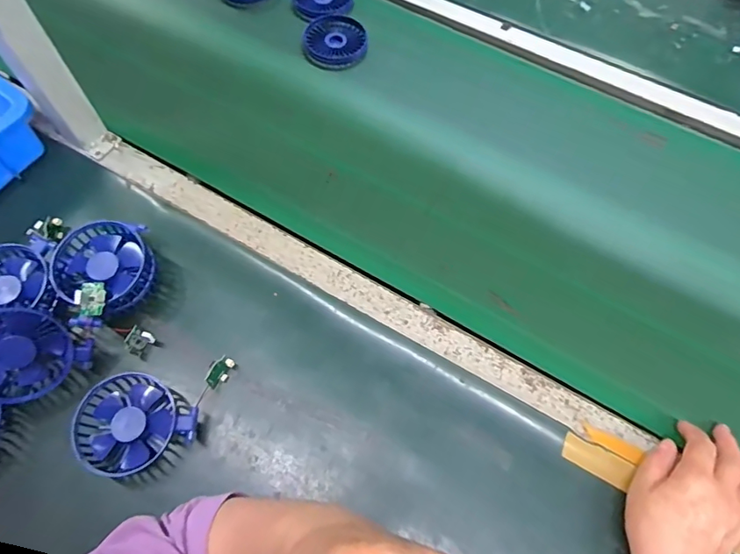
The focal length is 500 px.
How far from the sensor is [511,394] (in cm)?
48.6

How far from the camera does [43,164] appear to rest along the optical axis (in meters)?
0.61

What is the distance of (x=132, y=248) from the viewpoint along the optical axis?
1.640 feet

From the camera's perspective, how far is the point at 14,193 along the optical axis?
597mm

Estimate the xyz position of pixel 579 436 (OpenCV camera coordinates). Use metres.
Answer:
(0.195, 0.149, 0.471)

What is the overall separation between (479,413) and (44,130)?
619 millimetres

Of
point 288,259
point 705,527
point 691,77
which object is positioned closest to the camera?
point 705,527

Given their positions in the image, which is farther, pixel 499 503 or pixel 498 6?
pixel 498 6

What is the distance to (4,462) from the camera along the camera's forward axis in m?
0.47

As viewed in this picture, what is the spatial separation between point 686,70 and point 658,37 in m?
0.07

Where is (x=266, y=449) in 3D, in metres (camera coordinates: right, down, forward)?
(-0.099, 0.164, 0.470)

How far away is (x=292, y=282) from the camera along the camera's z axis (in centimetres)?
53.4

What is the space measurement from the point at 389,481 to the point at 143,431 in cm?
23.4

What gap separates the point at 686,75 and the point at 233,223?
624mm

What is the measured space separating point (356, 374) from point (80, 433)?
26.3cm

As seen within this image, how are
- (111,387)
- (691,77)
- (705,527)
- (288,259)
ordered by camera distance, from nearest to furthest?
(705,527), (111,387), (288,259), (691,77)

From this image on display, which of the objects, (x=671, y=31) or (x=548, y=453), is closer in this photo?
(x=548, y=453)

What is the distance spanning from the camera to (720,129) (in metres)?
0.65

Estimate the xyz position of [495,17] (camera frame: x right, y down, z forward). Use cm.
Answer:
(17.7, -36.8, 71.2)

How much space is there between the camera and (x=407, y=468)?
1.509 feet

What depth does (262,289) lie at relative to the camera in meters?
0.53

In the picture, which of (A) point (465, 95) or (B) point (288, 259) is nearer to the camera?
(B) point (288, 259)

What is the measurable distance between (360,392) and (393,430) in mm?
48
